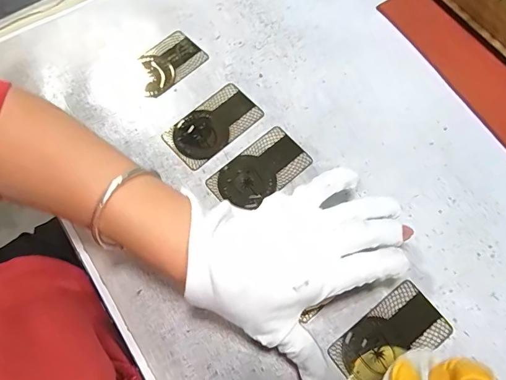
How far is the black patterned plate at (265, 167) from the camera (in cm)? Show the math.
Opposite edges: (219, 200), (294, 141)
Actual size: about 8.4 cm
Apparent size = sqrt((294 - 219)^2 + (200 - 141)^2) = 95 px
Focal length: about 390 px
Depth = focal length * actual size / apparent size = 390 * 8.4 / 95 = 34.5 cm
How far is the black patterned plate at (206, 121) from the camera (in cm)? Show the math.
Opposite edges: (176, 154), (248, 97)
Actual size: about 8.4 cm
Apparent size = sqrt((248 - 176)^2 + (154 - 97)^2) = 92 px
Depth = focal length * actual size / apparent size = 390 * 8.4 / 92 = 35.6 cm
